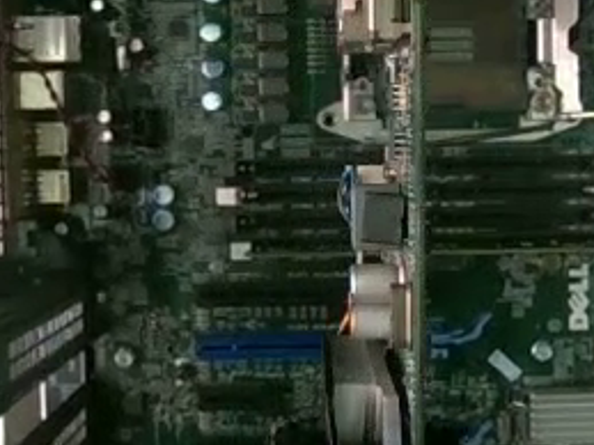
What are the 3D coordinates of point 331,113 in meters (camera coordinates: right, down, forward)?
(0.014, -0.043, 0.352)

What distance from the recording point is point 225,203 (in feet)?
1.108

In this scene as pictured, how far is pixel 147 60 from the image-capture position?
1.161 ft

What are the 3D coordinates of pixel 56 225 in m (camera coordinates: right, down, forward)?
(-0.092, 0.001, 0.347)

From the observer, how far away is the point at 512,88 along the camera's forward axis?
34.8 centimetres

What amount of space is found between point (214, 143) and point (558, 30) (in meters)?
0.139

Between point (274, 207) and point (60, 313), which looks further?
point (274, 207)

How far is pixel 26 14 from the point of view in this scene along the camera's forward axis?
1.110 ft

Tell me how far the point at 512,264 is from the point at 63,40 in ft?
0.624

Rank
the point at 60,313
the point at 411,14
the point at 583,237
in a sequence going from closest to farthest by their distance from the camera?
the point at 411,14, the point at 60,313, the point at 583,237

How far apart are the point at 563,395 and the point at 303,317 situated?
106mm

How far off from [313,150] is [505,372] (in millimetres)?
116

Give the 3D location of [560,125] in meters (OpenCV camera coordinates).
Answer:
(0.103, -0.038, 0.349)

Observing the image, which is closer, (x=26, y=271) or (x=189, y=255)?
(x=26, y=271)

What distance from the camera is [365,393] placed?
0.142 meters

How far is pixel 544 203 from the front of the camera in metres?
0.350

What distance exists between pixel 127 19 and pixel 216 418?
6.36 inches

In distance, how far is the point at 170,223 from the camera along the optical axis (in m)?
0.350

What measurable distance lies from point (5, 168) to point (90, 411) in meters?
0.103

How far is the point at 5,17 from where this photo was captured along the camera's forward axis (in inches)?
12.67

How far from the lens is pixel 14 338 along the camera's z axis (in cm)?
27.2

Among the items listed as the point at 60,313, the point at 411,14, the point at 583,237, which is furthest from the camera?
the point at 583,237

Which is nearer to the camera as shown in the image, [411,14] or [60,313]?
[411,14]
